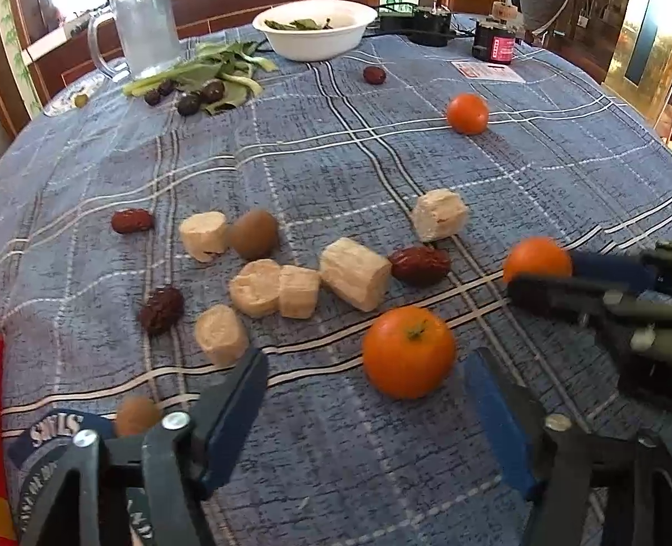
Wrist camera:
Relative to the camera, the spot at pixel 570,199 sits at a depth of 19.4cm.
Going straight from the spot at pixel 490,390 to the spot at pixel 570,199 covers 18.0cm.
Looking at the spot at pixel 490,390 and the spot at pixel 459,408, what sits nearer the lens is the spot at pixel 490,390.
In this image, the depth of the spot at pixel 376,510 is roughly 10.3cm.
